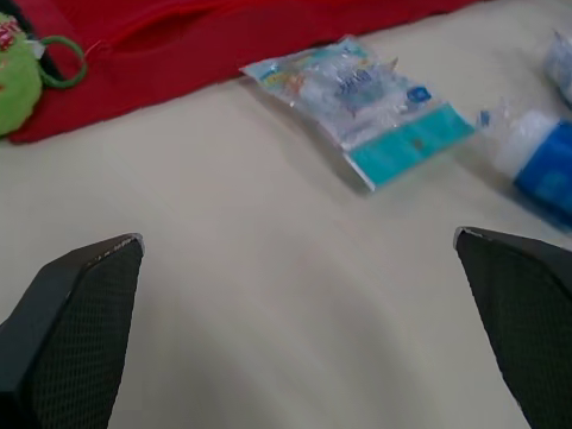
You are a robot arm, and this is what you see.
pixel <240, 308> distance from lens = 0.15 meters
pixel <340, 260> depth from viewpoint = 0.16 meters
distance pixel <31, 125> to pixel <25, 100> = 0.01 meters
